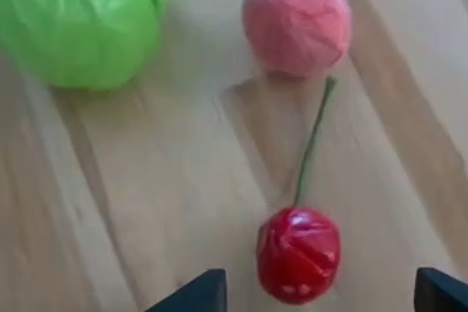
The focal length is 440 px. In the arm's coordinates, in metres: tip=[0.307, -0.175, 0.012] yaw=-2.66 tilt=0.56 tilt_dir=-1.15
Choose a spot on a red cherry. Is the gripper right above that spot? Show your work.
Red cherry: at (299, 254)
Spot straight below the gripper: (323, 288)
Offset right in the picture ≈ -0.007 m
Offset up in the picture ≈ 0.009 m
Picture right, in the arm's axes = (cos(yaw), sin(yaw)) = (cos(-2.66), sin(-2.66)) = (-0.886, -0.463)
Picture up, in the arm's axes = (-sin(yaw), cos(yaw)) = (0.463, -0.886)
Move = offset right × picture right + offset up × picture up = -0.007 × (-0.886, -0.463) + 0.009 × (0.463, -0.886) = (0.010, -0.005) m
Target = tip + move = (0.307, -0.175) + (0.010, -0.005) = (0.317, -0.180) m
Length of the move = √(0.010² + (-0.005)²) = 0.011 m
Lined up (within 0.02 m)? 0.011 < 0.02, so yes
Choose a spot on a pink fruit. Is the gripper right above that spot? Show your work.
Pink fruit: at (297, 19)
Spot straight below the gripper: (323, 288)
Offset right in the picture ≈ -0.008 m
Offset up in the picture ≈ 0.072 m
Picture right, in the arm's axes = (cos(yaw), sin(yaw)) = (cos(-2.66), sin(-2.66)) = (-0.886, -0.463)
Picture up, in the arm's axes = (-sin(yaw), cos(yaw)) = (0.463, -0.886)
Move = offset right × picture right + offset up × picture up = -0.008 × (-0.886, -0.463) + 0.072 × (0.463, -0.886) = (0.040, -0.060) m
Target = tip + move = (0.307, -0.175) + (0.040, -0.060) = (0.347, -0.235) m
Length of the move = √(0.040² + (-0.060)²) = 0.072 m
Lined up (within 0.02 m)? 0.072 ≥ 0.02, so no
